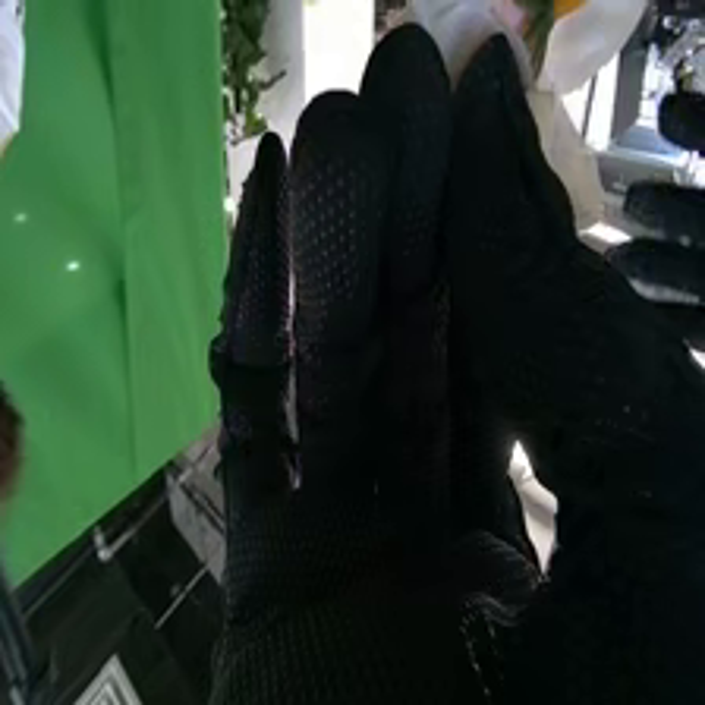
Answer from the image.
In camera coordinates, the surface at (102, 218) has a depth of 85 cm.
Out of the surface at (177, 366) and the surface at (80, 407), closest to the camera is the surface at (80, 407).
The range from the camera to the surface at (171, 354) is 102 cm.
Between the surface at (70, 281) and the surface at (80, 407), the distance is 18 cm.
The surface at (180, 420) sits 107 cm from the camera.
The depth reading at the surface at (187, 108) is 97 cm.
